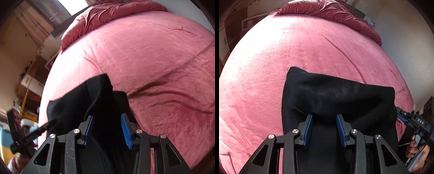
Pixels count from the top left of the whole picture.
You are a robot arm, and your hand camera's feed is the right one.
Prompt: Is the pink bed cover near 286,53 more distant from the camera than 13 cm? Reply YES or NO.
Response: YES

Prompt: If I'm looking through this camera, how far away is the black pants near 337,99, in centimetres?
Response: 13.2

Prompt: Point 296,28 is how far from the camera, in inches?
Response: 12.2

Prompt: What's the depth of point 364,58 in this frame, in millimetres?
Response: 364

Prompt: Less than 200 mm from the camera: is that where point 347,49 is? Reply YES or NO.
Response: NO

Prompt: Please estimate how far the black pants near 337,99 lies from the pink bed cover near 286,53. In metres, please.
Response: 0.199

